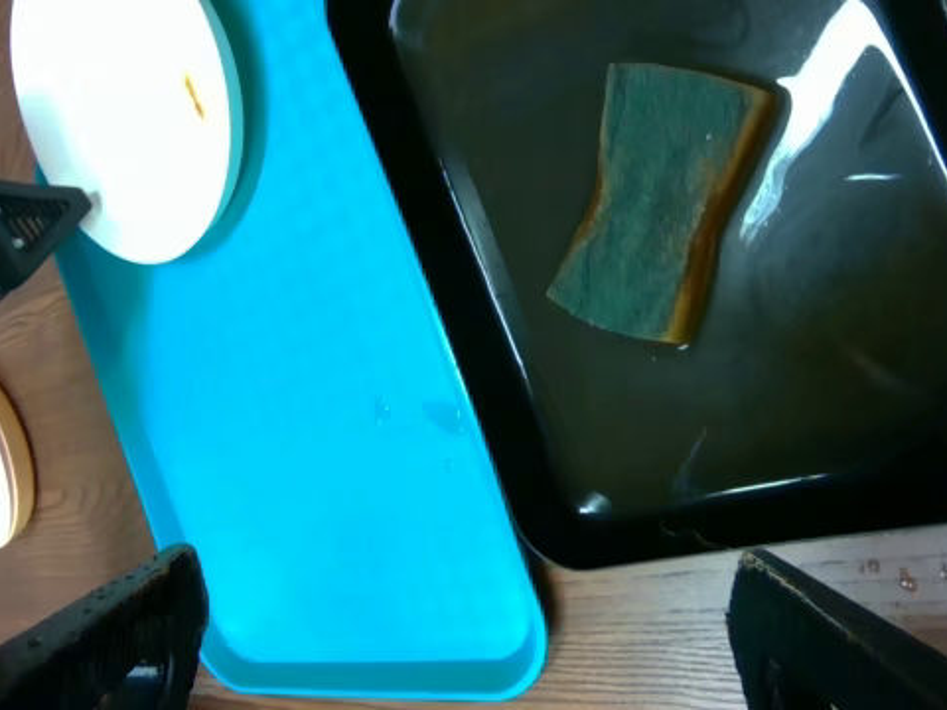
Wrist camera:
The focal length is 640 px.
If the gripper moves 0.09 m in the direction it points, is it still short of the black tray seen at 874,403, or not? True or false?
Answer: True
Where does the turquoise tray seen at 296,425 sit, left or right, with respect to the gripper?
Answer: left
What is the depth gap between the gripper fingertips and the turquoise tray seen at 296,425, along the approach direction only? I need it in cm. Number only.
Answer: 25.5
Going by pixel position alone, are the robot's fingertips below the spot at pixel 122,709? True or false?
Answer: False
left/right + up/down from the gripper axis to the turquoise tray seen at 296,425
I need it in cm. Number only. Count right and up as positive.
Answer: -10.1, -12.5
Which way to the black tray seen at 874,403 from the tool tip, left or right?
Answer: right
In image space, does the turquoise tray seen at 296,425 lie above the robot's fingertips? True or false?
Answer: True
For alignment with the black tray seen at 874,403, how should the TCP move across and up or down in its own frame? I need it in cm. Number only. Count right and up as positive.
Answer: 14.3, -3.7
